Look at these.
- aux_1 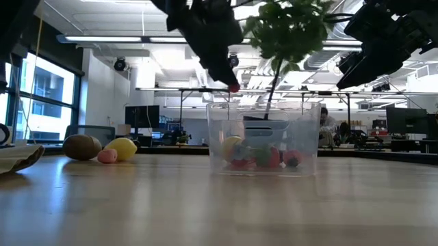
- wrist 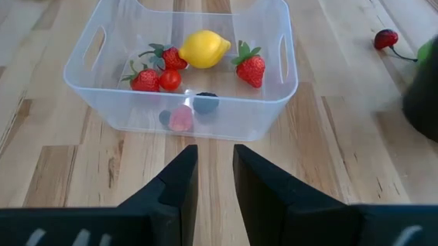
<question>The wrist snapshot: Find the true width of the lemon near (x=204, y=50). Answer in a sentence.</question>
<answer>The breadth of the lemon near (x=204, y=50) is about 4.5 cm.</answer>
